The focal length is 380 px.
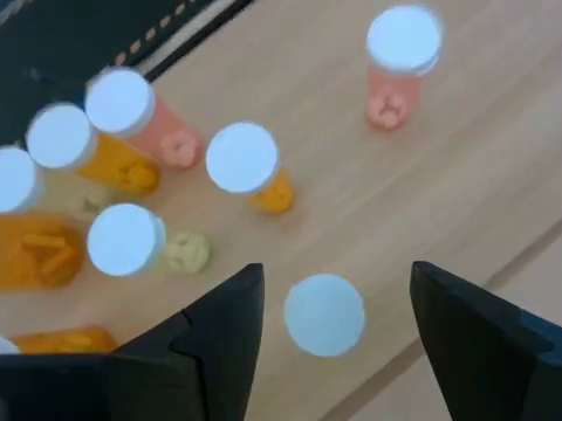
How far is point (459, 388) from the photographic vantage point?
77 millimetres

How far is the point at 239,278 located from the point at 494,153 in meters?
0.152

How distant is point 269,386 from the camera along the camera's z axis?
178 millimetres

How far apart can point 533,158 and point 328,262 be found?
0.369ft

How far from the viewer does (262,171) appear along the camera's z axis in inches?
5.35

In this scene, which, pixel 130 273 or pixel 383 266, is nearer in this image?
pixel 130 273

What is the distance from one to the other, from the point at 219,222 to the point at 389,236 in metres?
0.086

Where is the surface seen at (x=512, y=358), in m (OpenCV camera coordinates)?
(0.038, 0.024, 0.059)

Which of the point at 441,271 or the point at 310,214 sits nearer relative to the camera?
the point at 441,271

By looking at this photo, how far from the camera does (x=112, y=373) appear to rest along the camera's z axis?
0.127 feet

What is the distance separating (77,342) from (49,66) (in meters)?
0.185

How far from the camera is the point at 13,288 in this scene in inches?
7.22

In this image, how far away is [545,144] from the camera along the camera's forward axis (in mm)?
178

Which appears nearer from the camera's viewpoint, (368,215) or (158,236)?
(158,236)

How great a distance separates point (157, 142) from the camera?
17.7 cm

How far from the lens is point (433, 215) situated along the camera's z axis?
181mm

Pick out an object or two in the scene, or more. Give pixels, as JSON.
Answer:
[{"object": "white-capped bottle", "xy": [324, 315]}]

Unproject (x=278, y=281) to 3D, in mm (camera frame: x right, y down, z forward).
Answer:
(-1, 35, 187)
